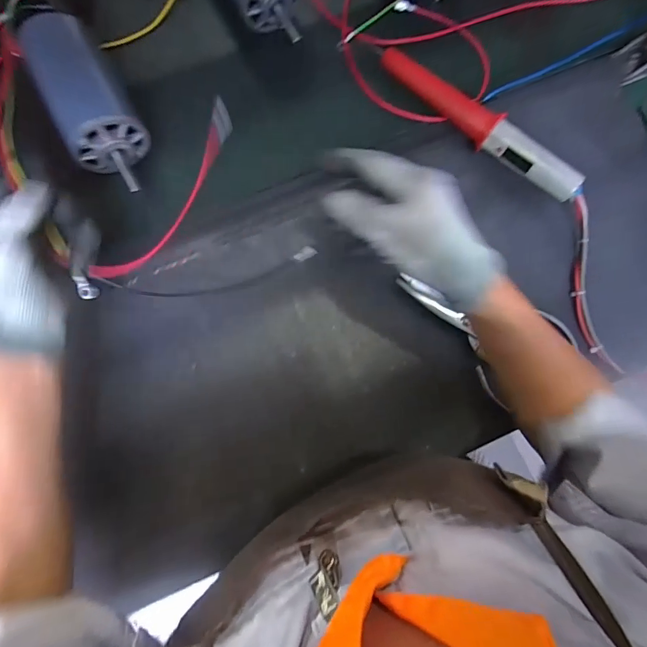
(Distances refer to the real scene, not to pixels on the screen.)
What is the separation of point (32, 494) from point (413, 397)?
33.2cm

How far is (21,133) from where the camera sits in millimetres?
416

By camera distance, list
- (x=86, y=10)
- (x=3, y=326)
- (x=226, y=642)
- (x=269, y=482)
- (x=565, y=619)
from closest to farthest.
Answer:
(x=565, y=619)
(x=226, y=642)
(x=3, y=326)
(x=269, y=482)
(x=86, y=10)

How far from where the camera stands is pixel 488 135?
0.425 metres

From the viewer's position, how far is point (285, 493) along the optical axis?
404mm

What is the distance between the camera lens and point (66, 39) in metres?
0.397

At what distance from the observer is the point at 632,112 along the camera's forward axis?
0.490 m

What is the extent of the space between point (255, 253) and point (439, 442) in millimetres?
275

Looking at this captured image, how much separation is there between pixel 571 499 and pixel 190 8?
62.4 cm

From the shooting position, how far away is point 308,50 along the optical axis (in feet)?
1.506

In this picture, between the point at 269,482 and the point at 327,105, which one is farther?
the point at 327,105

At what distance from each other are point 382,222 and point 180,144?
0.281 m

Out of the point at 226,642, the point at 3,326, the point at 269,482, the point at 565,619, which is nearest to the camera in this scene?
the point at 565,619

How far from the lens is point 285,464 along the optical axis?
41.0 cm

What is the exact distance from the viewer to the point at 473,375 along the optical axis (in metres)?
0.414

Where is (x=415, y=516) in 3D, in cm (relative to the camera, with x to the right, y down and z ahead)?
(5.7, 11.9, 24.6)

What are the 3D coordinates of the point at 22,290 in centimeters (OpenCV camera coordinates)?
(-21.4, -2.3, 28.2)

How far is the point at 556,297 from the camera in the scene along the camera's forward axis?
1.481ft

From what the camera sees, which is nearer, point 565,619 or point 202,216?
point 565,619

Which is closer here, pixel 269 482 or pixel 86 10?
pixel 269 482

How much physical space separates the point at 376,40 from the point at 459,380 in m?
0.407

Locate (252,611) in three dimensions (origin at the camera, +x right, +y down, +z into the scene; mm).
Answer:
(-38, 155, 215)

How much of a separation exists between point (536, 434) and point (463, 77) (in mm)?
402
